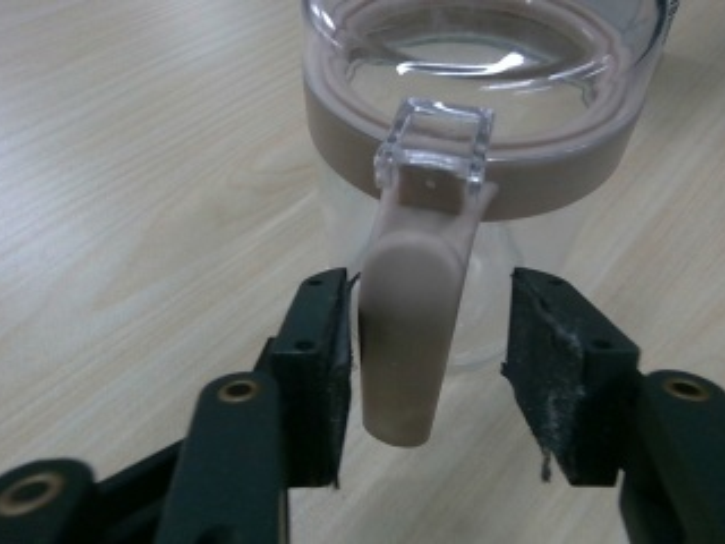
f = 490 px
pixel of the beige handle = [411, 329]
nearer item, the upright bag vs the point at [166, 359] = Can't see any upright bag
